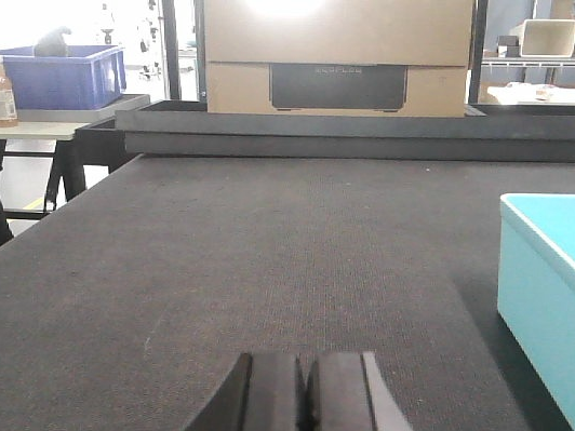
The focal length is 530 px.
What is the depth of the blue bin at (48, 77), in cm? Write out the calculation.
Real size ~ 13.4 cm
Edge pixels: (48, 57), (48, 108)
Size in the image = 108 - 57 = 51 px
Depth = focal length * real size / size in the image = 530 * 13.4 / 51 = 139.3 cm
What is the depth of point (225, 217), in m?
0.677
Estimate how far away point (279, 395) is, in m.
0.089
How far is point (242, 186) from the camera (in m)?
0.807
